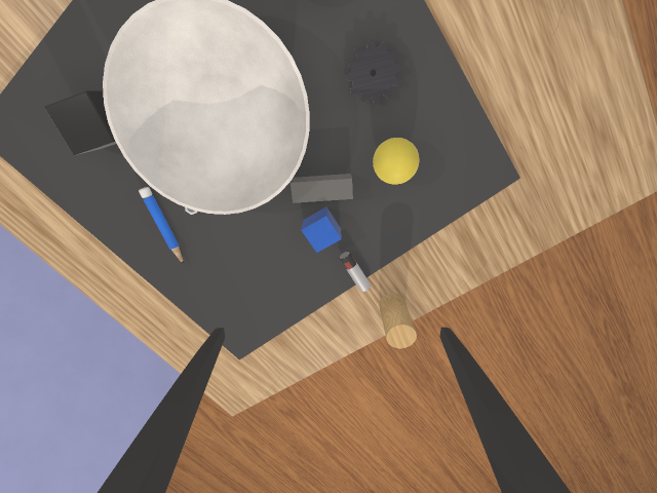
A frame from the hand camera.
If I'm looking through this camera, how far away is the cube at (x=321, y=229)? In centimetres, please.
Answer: Around 33.3 centimetres.
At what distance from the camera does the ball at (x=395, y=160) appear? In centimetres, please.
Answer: Around 29.1 centimetres.
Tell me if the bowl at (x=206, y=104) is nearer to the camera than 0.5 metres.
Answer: Yes.
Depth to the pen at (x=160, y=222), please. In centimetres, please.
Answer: Around 35.3 centimetres.
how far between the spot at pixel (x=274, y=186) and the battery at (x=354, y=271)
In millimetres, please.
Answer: Around 132 millimetres.
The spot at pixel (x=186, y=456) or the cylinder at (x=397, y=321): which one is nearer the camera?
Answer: The cylinder at (x=397, y=321).
